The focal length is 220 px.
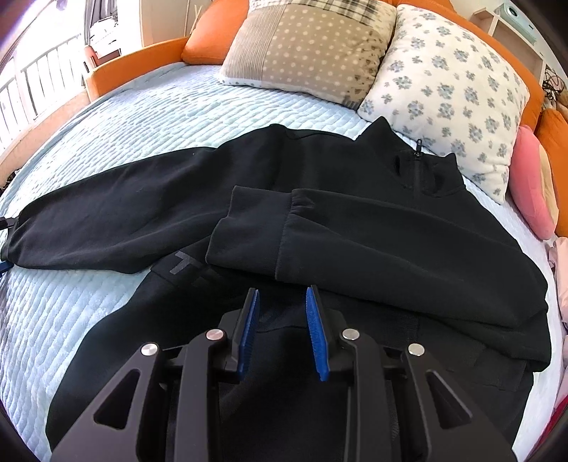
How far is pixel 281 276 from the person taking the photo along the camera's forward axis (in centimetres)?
15.2

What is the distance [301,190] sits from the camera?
201 mm

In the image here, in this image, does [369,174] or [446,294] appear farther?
[369,174]

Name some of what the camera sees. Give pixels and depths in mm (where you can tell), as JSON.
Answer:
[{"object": "sweatshirt", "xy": [319, 167], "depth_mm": 250}, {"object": "folded sleeve", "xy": [355, 242]}]

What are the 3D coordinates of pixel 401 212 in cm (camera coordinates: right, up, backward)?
(11.4, 2.2, -18.8)

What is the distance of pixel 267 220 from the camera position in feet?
0.600

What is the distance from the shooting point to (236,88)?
435mm

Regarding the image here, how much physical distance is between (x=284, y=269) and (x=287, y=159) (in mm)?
149

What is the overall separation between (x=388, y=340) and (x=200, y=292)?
14.5cm

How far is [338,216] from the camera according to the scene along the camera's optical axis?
0.191 metres

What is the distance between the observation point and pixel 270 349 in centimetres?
12.7

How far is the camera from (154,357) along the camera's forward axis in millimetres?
56

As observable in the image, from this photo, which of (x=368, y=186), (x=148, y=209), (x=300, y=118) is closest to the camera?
(x=148, y=209)

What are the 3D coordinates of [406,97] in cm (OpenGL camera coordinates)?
(24.1, 27.2, -31.4)

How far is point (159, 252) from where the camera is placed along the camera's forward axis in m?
0.170

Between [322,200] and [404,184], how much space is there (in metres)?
0.140

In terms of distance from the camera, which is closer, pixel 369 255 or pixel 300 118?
pixel 369 255

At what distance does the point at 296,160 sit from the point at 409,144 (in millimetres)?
274
